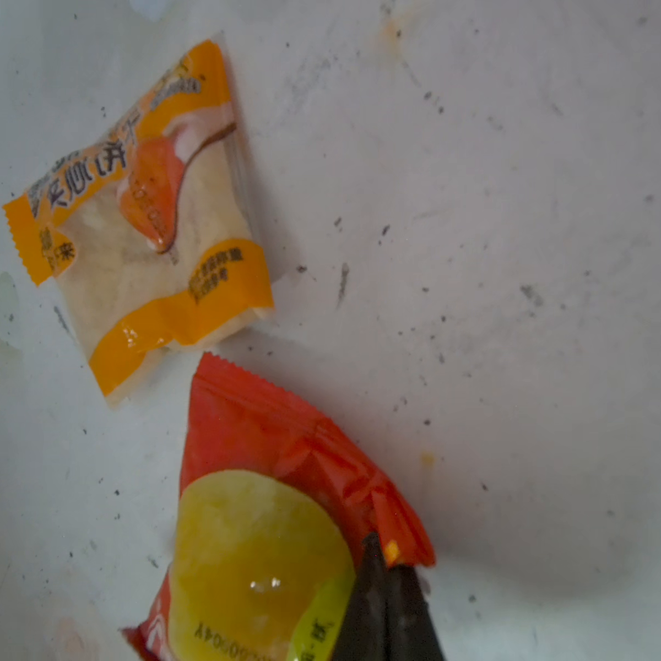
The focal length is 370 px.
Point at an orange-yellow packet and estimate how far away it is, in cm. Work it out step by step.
Position in the image: (129, 223)
Opposite edges: (107, 132), (226, 335)
Span in the image = sqrt((226 - 107)^2 + (335 - 132)^2) = 235 px
Actual span: about 7.2 cm
Depth = focal length * actual span / span in the image = 370 * 7.2 / 235 = 11.3 cm
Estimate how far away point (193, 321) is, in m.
0.108
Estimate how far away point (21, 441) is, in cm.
18.1
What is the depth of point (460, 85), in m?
0.087
